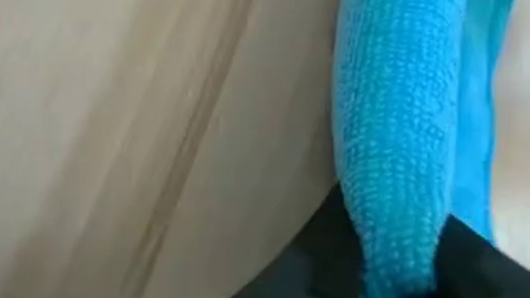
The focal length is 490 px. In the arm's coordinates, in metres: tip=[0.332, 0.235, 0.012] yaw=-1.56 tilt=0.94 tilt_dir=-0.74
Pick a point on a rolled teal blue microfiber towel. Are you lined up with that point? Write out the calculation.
Rolled teal blue microfiber towel: pixel (409, 72)
Spot straight below the gripper: (311, 209)
Gap right in the picture ≈ -0.017 m (as if seen from straight overhead; perspective puts the point's pixel right of the landing spot)
Gap up in the picture ≈ 0.020 m
Picture right, in the arm's axes = (cos(yaw), sin(yaw)) = (cos(-1.56), sin(-1.56)) = (0.011, -1.000)
Picture up, in the arm's axes = (-sin(yaw), cos(yaw)) = (1.000, 0.011)
Move = gap right × picture right + gap up × picture up = -0.017 × (0.011, -1.000) + 0.020 × (1.000, 0.011) = (0.020, 0.017) m
New position = tip + move = (0.332, 0.235) + (0.020, 0.017) = (0.352, 0.252) m
Length of the move = √(0.020² + 0.017²) = 0.026 m
Lined up (within 0.02 m)? 0.026 ≥ 0.02, so no
